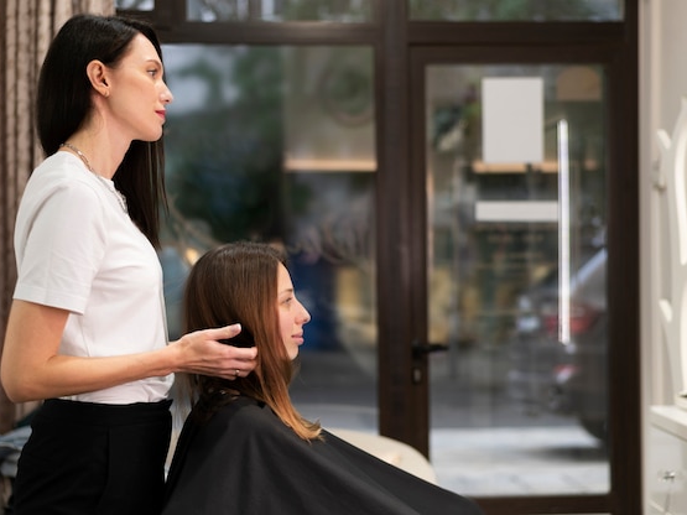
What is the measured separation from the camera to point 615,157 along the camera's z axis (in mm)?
3772

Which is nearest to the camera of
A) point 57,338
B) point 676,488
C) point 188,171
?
point 57,338

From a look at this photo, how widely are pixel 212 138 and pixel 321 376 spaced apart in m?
1.03

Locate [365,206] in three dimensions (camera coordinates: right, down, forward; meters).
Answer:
(0.09, -0.20, 3.71)

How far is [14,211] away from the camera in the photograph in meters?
3.24

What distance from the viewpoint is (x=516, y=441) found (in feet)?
12.3

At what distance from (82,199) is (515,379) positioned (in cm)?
269

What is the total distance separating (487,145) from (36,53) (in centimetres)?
173

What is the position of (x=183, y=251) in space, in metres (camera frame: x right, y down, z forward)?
(-0.62, -0.02, 3.65)

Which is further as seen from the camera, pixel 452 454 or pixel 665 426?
pixel 452 454

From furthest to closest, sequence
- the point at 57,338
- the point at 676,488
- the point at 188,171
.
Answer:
1. the point at 188,171
2. the point at 676,488
3. the point at 57,338

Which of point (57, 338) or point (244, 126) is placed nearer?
point (57, 338)

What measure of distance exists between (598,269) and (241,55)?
1.66 meters

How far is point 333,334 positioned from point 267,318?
2.02 m

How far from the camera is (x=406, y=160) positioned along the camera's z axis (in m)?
3.69

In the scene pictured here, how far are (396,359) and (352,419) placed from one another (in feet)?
0.98

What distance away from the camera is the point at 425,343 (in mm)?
3712

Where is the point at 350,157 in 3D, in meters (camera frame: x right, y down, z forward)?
(0.03, -0.39, 3.71)

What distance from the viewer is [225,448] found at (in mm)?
1647

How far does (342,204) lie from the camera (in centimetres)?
370

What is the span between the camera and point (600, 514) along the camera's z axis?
12.4ft

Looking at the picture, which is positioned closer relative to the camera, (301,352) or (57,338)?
(57,338)

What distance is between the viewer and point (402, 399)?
146 inches
